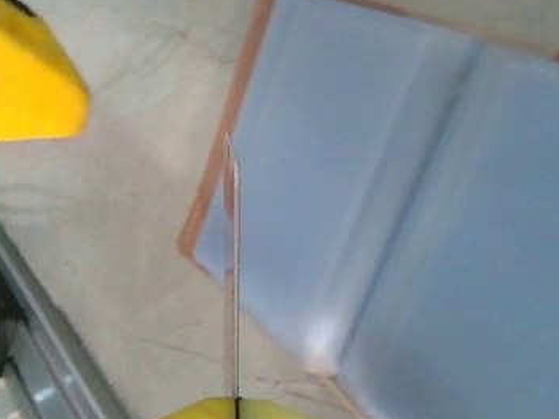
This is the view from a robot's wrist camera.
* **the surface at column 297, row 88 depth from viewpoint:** 18.3 cm
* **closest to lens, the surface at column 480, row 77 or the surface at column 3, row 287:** the surface at column 480, row 77
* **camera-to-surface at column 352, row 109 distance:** 16.7 cm
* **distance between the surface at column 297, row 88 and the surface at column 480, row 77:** 5.5 cm
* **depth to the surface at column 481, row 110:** 14.6 cm
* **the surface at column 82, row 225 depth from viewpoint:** 30.1 cm
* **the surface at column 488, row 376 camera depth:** 14.2 cm
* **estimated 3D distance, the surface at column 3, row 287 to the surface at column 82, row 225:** 9.4 cm
